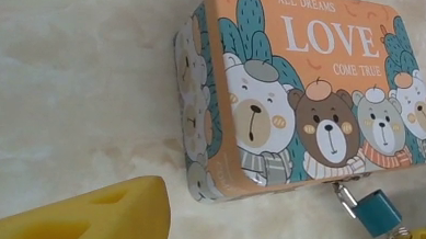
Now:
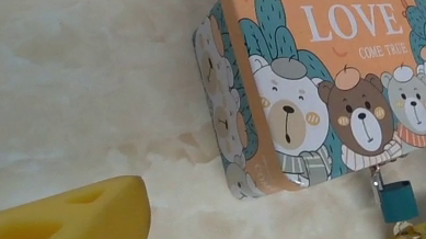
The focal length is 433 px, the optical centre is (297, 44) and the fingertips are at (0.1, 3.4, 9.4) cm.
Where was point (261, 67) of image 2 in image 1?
[234, 65]
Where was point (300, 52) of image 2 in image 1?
[275, 57]
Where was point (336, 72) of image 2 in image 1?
[308, 83]
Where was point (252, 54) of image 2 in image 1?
[227, 51]
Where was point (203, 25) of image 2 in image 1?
[185, 26]
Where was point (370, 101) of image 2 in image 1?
[339, 115]
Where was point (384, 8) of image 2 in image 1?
[363, 31]
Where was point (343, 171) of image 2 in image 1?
[302, 177]
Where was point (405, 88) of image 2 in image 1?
[375, 109]
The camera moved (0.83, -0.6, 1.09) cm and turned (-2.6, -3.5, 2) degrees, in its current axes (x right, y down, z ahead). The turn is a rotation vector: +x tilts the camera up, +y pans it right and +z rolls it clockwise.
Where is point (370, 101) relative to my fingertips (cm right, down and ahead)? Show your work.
Match in image 1: (339, 115)
Lens distortion: small
Without the rotation = (339, 115) rotated by (2.6, 3.5, -2) degrees = (368, 93)
Shift in y = 93 − 101 = -8 px, too small to triangulate
Estimated depth ≈ 26.8 cm
Right of the camera = (x − centre x) × depth / focal length = (370 − 297) × 26.8 / 433 = 4.5 cm
Down from the camera = (y − centre y) × depth / focal length = (101 − 44) × 26.8 / 433 = 3.5 cm
From the fingertips = (right, down, depth) − fingertips = (4.5, 3.5, 26.8) − (0.1, 3.4, 9.4) = (4.4, 0.1, 17.4) cm
If I closed now, would that point be between the fingertips? no
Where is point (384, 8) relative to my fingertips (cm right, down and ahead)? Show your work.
Match in image 1: (363, 31)
Lens distortion: small
Without the rotation = (363, 31) rotated by (2.6, 3.5, -2) degrees = (390, 8)
Shift in x = 390 − 384 = 6 px, too small to triangulate
Estimated depth ≈ 31.4 cm
Right of the camera = (x − centre x) × depth / focal length = (384 − 297) × 31.4 / 433 = 6.3 cm
Down from the camera = (y − centre y) × depth / focal length = (8 − 44) × 31.4 / 433 = -2.6 cm
From the fingertips = (right, down, depth) − fingertips = (6.3, -2.6, 31.4) − (0.1, 3.4, 9.4) = (6.2, -6.0, 22.0) cm
If I closed now, would that point be between the fingertips? no
